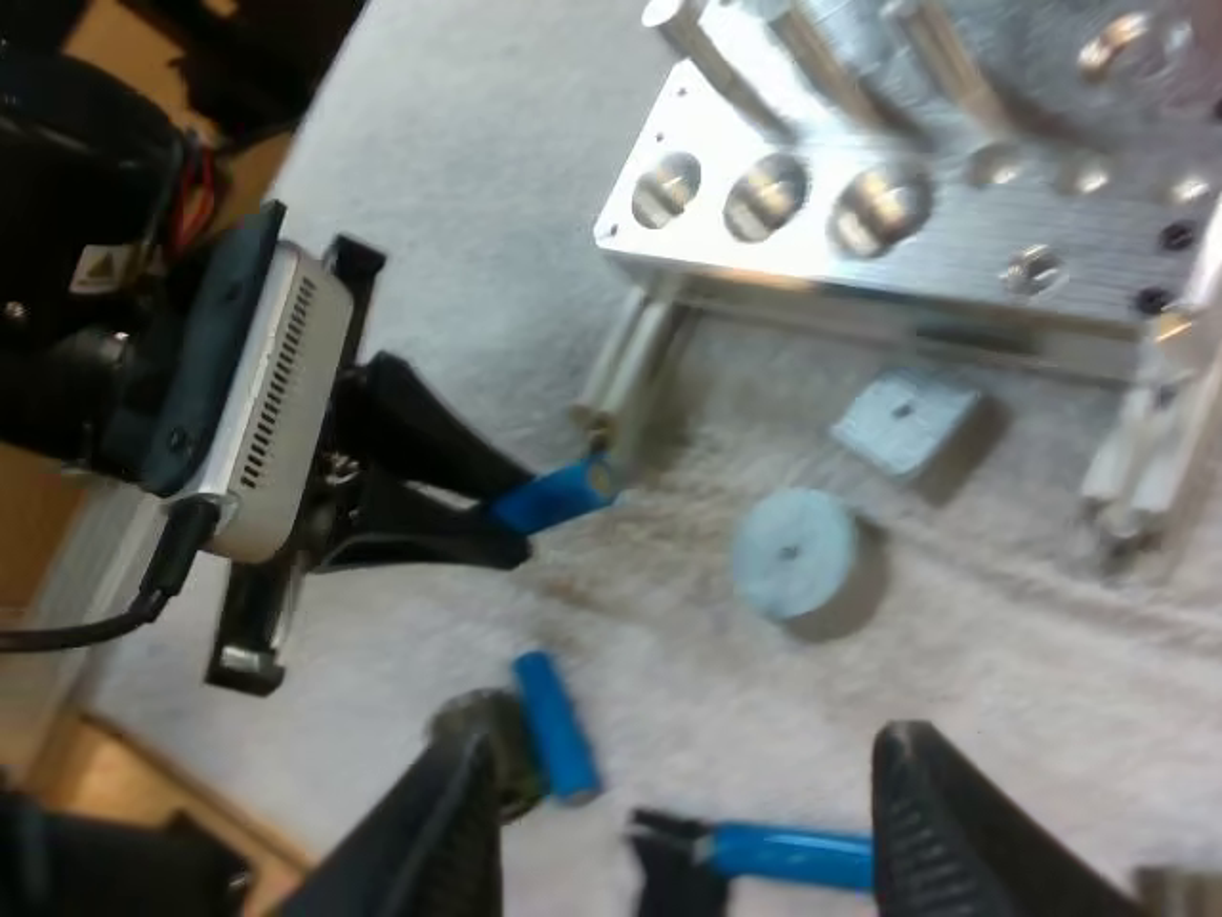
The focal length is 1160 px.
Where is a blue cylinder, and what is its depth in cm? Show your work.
Position in the image: (562, 746)
Opposite edges: (529, 652), (583, 803)
Size in pixels = √((583 − 529)² + (803 − 652)²) = 160 px
Real size ≈ 6.6 cm
Depth = focal length × real size / size in pixels = 1160 × 6.6 / 160 = 47.9 cm
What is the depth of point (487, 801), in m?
0.104
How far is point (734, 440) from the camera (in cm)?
48.1
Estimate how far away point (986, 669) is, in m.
0.383
